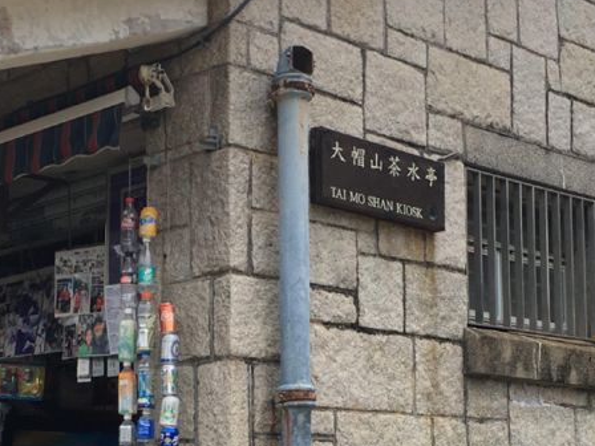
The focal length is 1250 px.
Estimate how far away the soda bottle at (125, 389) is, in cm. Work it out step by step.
Opposite edges: (126, 366), (127, 418)
Real size ≈ 21.5 cm
Size in the image = √((127 - 126)² + (418 - 366)²) = 52 px
Depth = focal length · real size / size in the image = 1250 · 21.5 / 52 = 516.8 cm
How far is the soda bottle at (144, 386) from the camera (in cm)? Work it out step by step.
Opposite edges: (145, 359), (146, 409)
Real size ≈ 20.1 cm
Size in the image = √((146 - 145)² + (409 - 359)²) = 50 px
Depth = focal length · real size / size in the image = 1250 · 20.1 / 50 = 502.5 cm
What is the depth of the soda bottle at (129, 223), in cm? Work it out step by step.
Opposite edges: (130, 196), (127, 251)
Real size ≈ 23.7 cm
Size in the image = √((130 - 127)² + (251 - 196)²) = 55 px
Depth = focal length · real size / size in the image = 1250 · 23.7 / 55 = 538.6 cm
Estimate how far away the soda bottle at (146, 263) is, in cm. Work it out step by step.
Opposite edges: (147, 240), (146, 287)
Real size ≈ 19.4 cm
Size in the image = √((147 - 146)² + (287 - 240)²) = 47 px
Depth = focal length · real size / size in the image = 1250 · 19.4 / 47 = 516.0 cm
